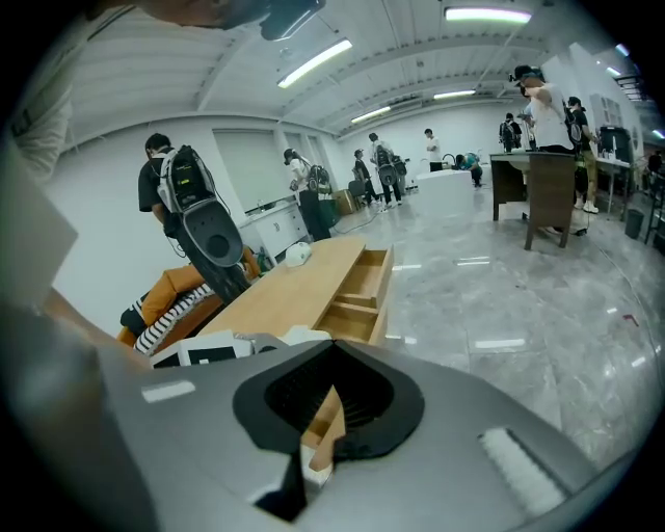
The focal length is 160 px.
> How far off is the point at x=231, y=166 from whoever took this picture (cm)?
The camera is 202.2 cm from the point at x=231, y=166.
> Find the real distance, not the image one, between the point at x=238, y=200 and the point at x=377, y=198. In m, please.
About 3.725 m.
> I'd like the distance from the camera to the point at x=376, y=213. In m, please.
3.043 m or so.
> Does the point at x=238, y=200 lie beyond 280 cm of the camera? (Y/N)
N
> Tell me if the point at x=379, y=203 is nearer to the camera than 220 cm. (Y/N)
N
